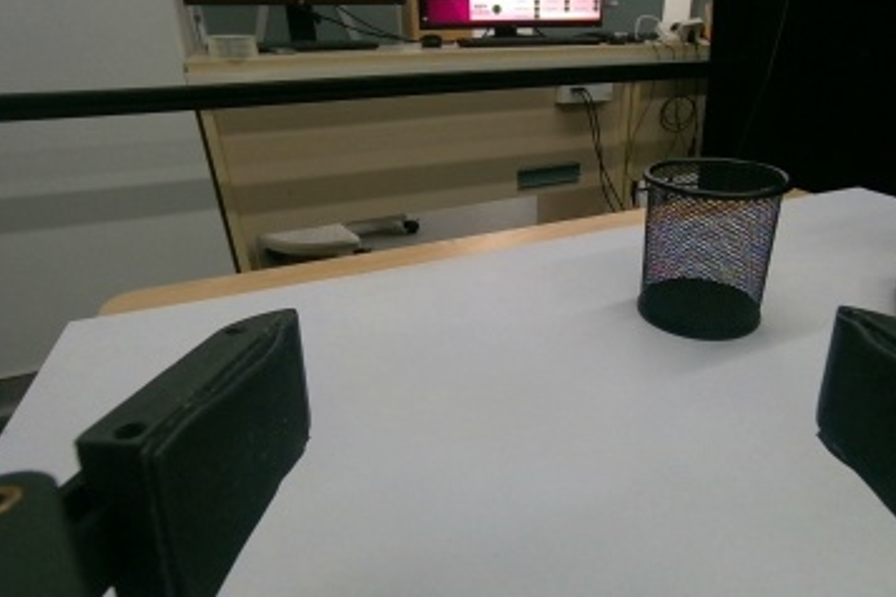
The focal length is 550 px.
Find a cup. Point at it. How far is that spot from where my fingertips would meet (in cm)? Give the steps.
Where the fingertips would meet: pixel (549, 331), depth ≈ 11.4 cm
Cup: pixel (711, 247), depth ≈ 32.6 cm
Ahead = object depth - fingertip depth = 32.6 - 11.4 = 21.2 cm
Right of the fingertips ≈ 11.5 cm
Down from the fingertips ≈ -3.7 cm
Straight-line distance = √(ahead² + right² + down²) = √(21.2² + 11.5² + (-3.7)²) = 24.4 cm
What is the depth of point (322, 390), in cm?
30.9
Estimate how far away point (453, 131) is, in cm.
148.9
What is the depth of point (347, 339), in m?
0.358
